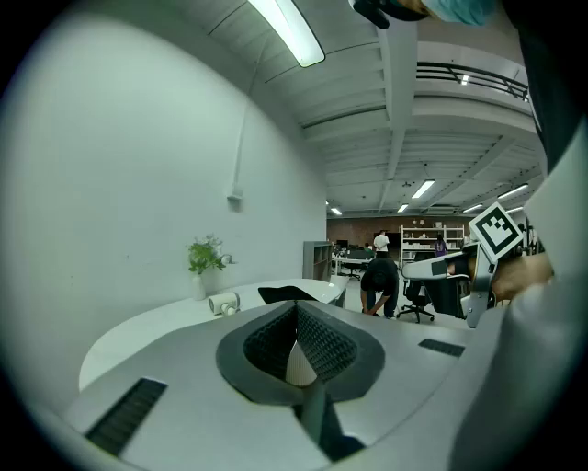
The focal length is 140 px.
Q: Compute the depth of the point at (322, 163) in camera coordinates. (Unit: m)
A: Roughly 2.65 metres from the viewpoint.
Q: Please report the distance between the lens and the point at (310, 147). (Unit: m)
A: Around 2.06 metres.
Q: From this vantage point, how far off is the point at (278, 281) (m)?
A: It's roughly 1.03 metres from the lens.
Q: Let me know the depth of the point at (288, 108). (Unit: m)
A: Close to 1.42 metres.
